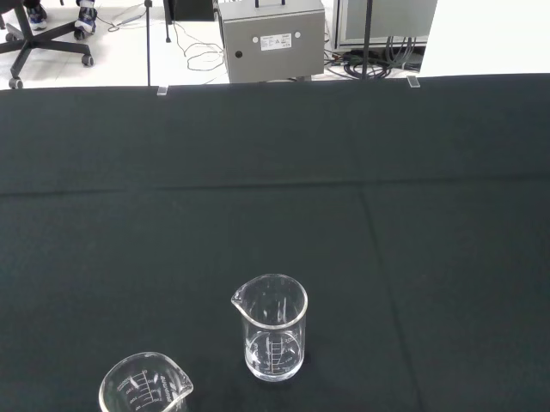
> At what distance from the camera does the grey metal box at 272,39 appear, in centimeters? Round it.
212 centimeters
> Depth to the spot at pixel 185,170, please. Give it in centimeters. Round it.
83 centimeters
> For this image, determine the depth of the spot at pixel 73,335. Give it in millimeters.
598 millimeters
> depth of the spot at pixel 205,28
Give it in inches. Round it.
114 inches
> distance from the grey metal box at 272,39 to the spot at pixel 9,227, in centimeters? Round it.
159 centimeters
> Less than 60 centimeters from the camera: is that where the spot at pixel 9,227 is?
No
